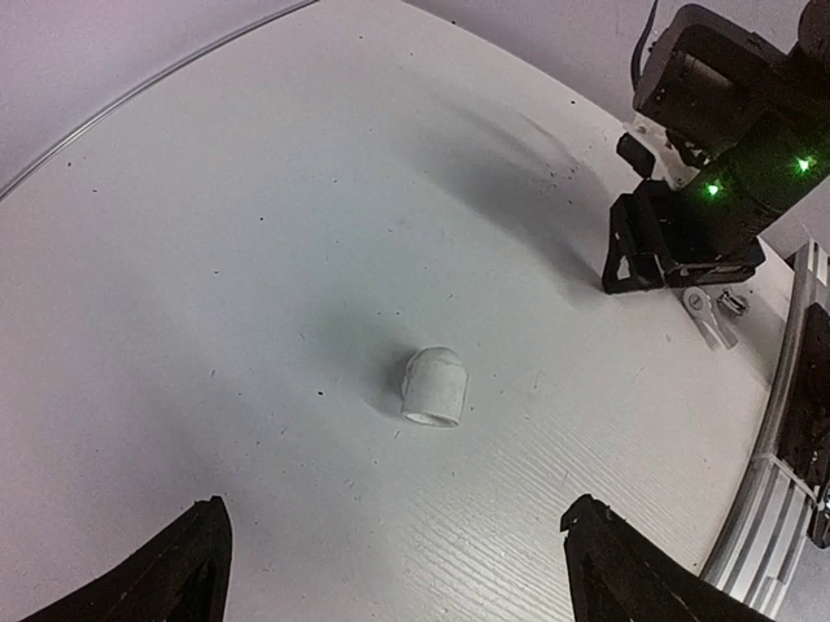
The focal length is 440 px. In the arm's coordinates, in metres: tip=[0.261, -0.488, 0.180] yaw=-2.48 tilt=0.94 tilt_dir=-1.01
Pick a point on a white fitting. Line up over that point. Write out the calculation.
White fitting: at (433, 389)
Where the gripper would land: (365, 520)
Gap right in the picture ≈ 0.032 m
Gap up in the picture ≈ 0.070 m
Picture right, in the arm's axes = (cos(yaw), sin(yaw)) = (cos(-2.48), sin(-2.48)) = (-0.789, -0.614)
Picture up, in the arm's axes = (-sin(yaw), cos(yaw)) = (0.614, -0.789)
Move = gap right · picture right + gap up · picture up = 0.032 · (-0.789, -0.614) + 0.070 · (0.614, -0.789) = (0.018, -0.075) m
Goal = tip + move = (0.261, -0.488) + (0.018, -0.075) = (0.279, -0.563) m
Length of the move = √(0.018² + (-0.075)²) = 0.077 m
Already lined up (within 0.02 m)? 0.077 ≥ 0.02, so no
